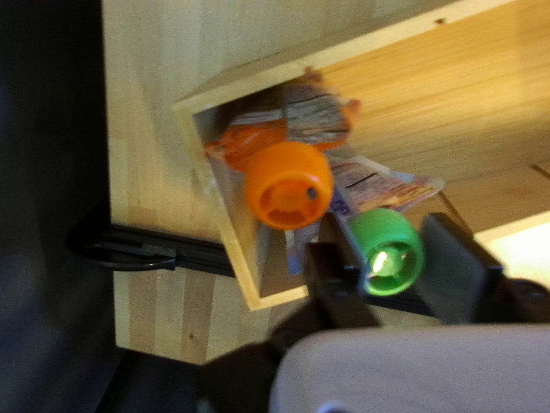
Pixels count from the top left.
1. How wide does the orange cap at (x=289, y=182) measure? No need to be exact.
About 3 cm
